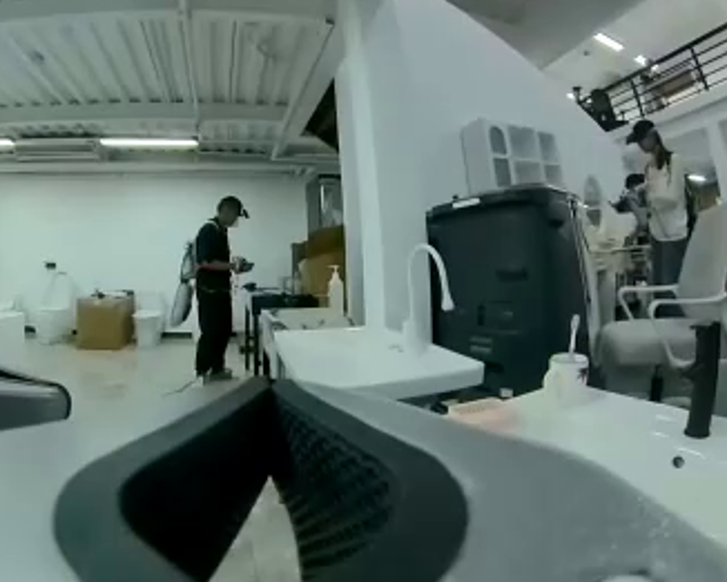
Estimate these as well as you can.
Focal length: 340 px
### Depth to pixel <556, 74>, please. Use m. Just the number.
5.72

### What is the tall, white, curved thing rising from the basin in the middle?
A faucet

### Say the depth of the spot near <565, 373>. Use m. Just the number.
0.64

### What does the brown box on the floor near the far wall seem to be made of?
It seems to be made of cardboard.

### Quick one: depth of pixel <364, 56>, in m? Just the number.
1.39

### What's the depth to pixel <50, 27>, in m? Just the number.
1.22

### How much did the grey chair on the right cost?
I can't tell the chair's price from the photo.

